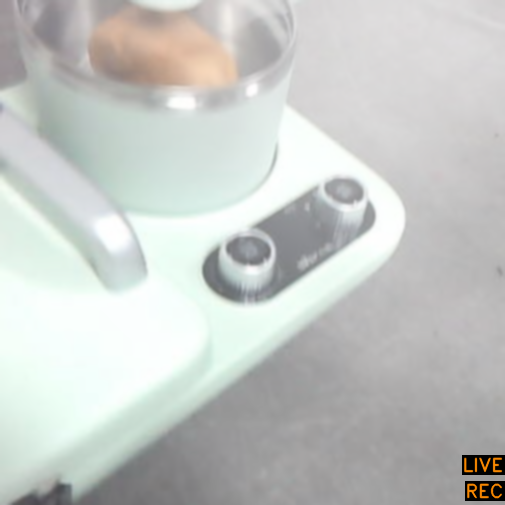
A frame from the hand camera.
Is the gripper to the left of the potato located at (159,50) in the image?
no
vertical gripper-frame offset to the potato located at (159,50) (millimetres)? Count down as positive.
-81
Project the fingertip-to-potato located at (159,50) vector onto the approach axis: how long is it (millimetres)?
321
